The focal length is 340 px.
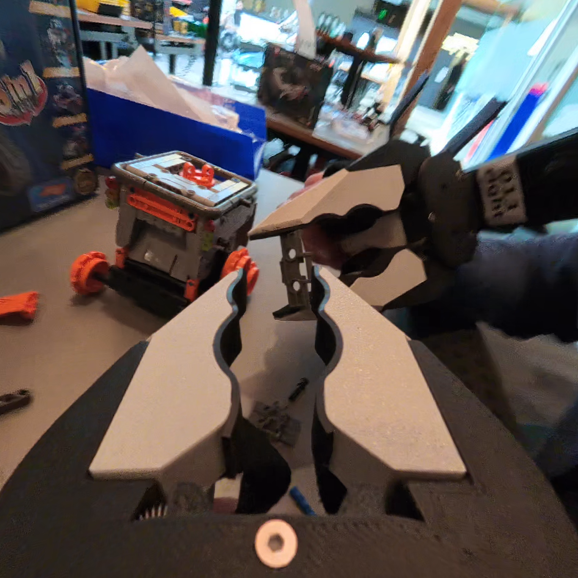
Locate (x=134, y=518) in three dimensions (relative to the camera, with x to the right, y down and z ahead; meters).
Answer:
(-0.026, 0.038, 0.053)

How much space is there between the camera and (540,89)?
4038mm

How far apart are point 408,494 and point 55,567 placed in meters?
0.056

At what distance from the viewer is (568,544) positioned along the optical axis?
5.2cm

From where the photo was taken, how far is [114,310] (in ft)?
0.959

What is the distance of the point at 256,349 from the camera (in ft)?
1.000

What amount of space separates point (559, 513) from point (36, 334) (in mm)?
309

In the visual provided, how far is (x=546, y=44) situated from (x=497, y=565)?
553.7cm

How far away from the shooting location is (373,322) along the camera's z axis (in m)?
0.101

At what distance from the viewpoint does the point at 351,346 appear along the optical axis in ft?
0.301

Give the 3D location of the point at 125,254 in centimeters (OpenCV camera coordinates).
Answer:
(-13.7, -2.7, 28.1)

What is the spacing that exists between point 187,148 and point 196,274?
0.285 metres

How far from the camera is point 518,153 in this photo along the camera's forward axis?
0.200 metres

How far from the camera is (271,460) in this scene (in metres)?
0.210

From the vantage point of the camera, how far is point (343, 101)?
102.13 inches

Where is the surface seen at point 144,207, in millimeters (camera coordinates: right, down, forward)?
(-109, -59, 253)

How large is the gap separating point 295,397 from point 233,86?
4.963m
